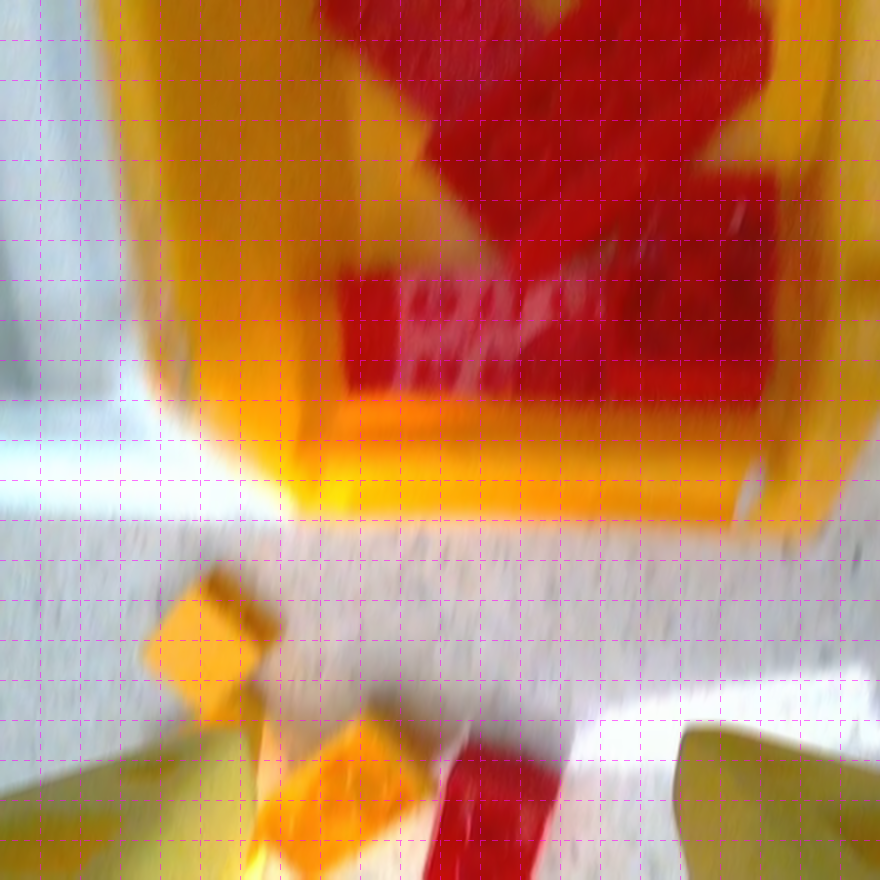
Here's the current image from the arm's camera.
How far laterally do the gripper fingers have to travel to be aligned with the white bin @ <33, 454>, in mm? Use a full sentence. Measured sideways from the fingers, the position of the white bin @ <33, 454> is 112 millimetres to the left.
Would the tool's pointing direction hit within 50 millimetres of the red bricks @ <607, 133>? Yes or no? No
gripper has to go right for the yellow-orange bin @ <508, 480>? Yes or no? Yes
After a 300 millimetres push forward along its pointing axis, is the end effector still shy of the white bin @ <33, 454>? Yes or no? No
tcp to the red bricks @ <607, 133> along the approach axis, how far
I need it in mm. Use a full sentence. The red bricks @ <607, 133> lie ahead of the gripper tips, along the gripper axis, by 102 millimetres.
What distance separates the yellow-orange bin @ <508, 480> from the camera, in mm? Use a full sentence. The depth at the yellow-orange bin @ <508, 480> is 166 millimetres.
